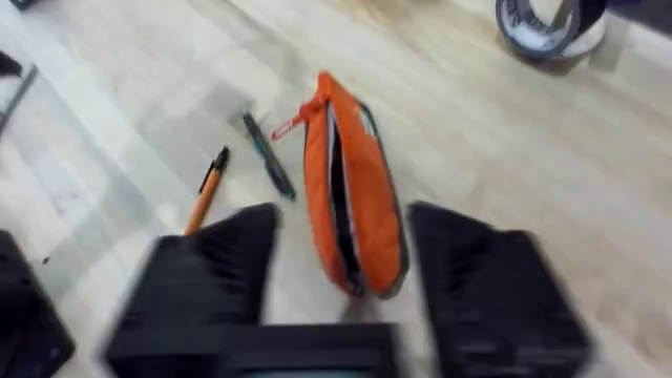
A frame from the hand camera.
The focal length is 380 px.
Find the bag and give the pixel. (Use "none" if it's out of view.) (361,210)
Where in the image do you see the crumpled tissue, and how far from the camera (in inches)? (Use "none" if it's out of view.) none
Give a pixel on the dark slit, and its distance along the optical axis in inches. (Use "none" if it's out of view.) (338,189), 12.7 inches
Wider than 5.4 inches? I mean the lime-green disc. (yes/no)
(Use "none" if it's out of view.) none
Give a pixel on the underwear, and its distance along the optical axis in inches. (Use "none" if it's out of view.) none
